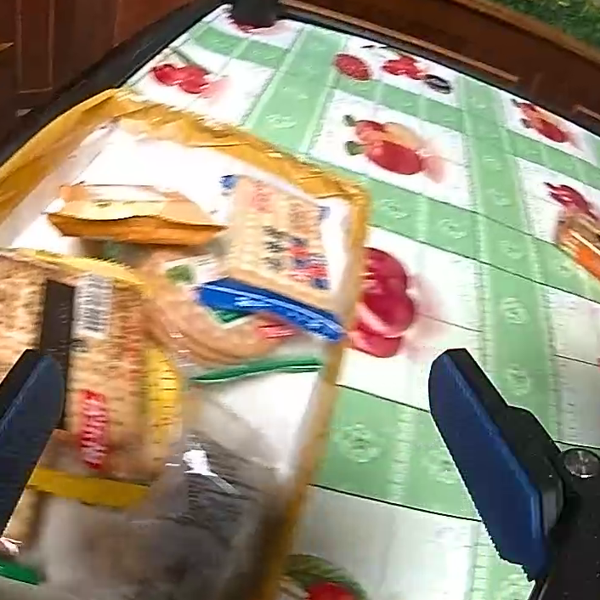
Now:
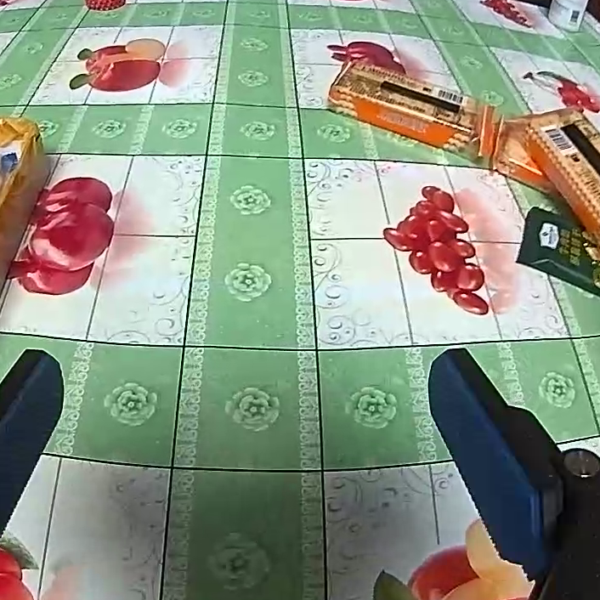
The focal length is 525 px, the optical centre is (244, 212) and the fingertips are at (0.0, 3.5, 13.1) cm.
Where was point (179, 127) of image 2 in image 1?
[451, 227]
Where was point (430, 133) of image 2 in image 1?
out of view
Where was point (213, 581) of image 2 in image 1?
out of view
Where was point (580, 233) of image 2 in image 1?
out of view
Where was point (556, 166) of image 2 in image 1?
out of view
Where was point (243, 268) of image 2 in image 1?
[515, 368]
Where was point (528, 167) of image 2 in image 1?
out of view
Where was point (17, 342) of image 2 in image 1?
[350, 395]
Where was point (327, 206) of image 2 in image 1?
[562, 330]
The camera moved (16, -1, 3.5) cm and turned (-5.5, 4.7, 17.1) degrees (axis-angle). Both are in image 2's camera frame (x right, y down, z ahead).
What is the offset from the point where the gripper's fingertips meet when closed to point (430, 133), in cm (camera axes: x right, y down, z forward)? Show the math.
Match in image 1: out of view, so can't triangulate
Depth ≈ 33.6 cm
Right of the camera ≈ 12.6 cm
Down from the camera ≈ -5.3 cm
Offset = (right, down, depth) - fingertips = (12.6, -5.3, 33.6) - (0.0, 3.5, 13.1) = (12.6, -8.8, 20.5) cm
Between the fingers? no
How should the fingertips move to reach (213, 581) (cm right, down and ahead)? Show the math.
Match in image 1: out of view, so can't triangulate
Depth ≈ 15.7 cm
Right of the camera ≈ -1.1 cm
Down from the camera ≈ 13.5 cm
Offset = (right, down, depth) - fingertips = (-1.1, 13.5, 15.7) - (0.0, 3.5, 13.1) = (-1.1, 10.0, 2.6) cm
Between the fingers? no
